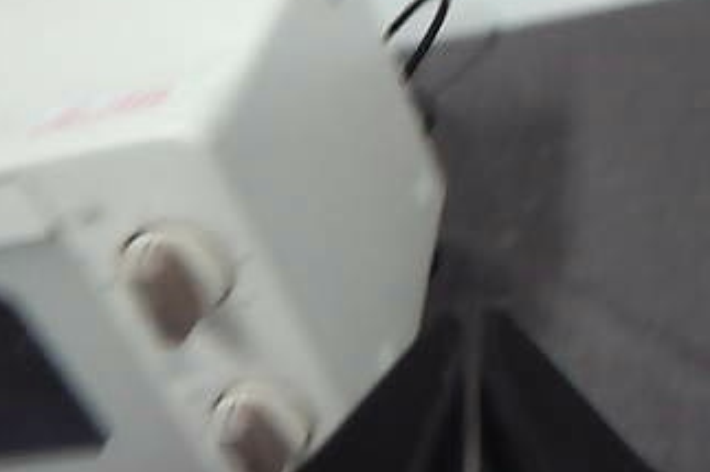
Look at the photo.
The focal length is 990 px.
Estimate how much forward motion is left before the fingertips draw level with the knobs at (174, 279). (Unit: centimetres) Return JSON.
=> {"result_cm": 17.1}
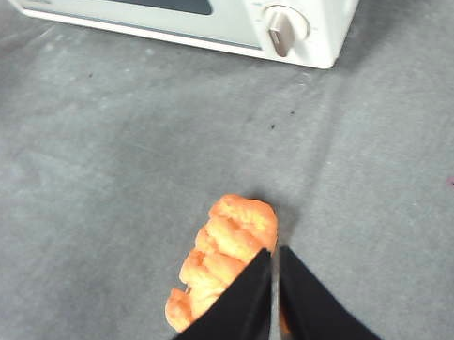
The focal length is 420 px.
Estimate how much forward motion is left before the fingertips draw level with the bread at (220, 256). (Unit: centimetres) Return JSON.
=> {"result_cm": 15.2}
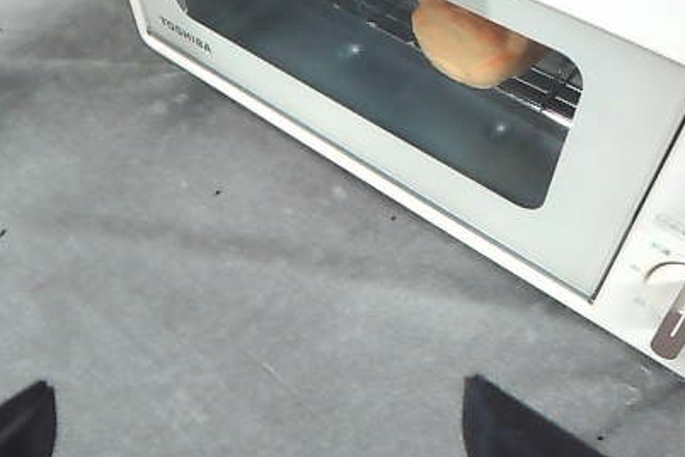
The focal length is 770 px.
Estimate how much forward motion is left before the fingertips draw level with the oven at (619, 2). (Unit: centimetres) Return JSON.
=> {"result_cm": 13.3}
